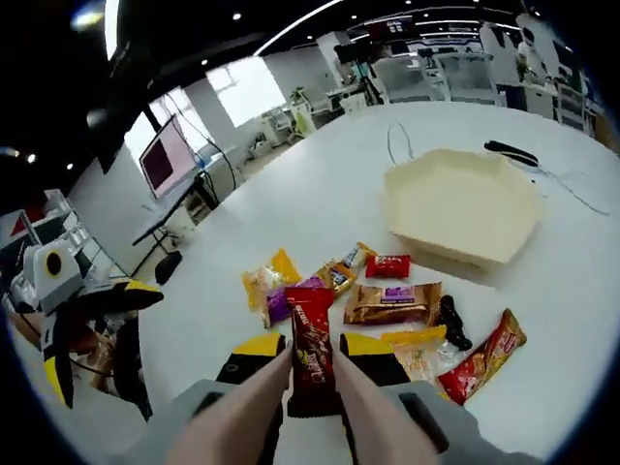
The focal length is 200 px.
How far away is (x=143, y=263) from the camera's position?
131.68 inches

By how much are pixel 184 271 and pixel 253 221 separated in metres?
0.20

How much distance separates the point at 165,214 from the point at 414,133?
69.5cm

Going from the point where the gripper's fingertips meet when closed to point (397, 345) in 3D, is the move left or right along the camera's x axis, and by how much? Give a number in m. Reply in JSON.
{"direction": "right", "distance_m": 0.051}

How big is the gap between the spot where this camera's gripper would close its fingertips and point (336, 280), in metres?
0.08

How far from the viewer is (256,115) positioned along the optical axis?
13.955 ft

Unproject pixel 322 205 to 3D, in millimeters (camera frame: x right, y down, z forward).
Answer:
(14, -55, 328)

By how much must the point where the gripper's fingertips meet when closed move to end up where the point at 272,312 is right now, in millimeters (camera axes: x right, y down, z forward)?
(-55, 22, 77)

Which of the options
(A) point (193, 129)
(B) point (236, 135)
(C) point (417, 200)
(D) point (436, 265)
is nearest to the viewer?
(D) point (436, 265)

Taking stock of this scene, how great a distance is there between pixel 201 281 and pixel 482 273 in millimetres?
403

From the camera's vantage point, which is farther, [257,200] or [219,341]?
[257,200]

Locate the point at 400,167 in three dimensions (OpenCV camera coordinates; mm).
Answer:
(122, -102, 256)

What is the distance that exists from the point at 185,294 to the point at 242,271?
14.5 centimetres

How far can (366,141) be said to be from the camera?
462mm

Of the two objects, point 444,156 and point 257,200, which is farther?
point 257,200

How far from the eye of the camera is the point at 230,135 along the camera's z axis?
4.05 m

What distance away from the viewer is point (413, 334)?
12.8cm

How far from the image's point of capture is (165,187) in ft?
2.19

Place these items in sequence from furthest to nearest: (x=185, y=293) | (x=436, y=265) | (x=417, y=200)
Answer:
1. (x=185, y=293)
2. (x=417, y=200)
3. (x=436, y=265)

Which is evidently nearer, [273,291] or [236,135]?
[273,291]

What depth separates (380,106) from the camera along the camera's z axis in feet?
2.48

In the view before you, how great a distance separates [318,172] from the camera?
42.9 centimetres

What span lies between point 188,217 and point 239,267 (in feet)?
0.96

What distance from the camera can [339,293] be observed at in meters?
0.19

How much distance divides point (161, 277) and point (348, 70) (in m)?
4.56

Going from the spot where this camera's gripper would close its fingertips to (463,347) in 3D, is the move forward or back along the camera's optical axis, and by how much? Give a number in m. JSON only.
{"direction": "back", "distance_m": 0.021}

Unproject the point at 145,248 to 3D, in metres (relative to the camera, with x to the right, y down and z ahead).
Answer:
(-3.668, 0.186, 3.363)
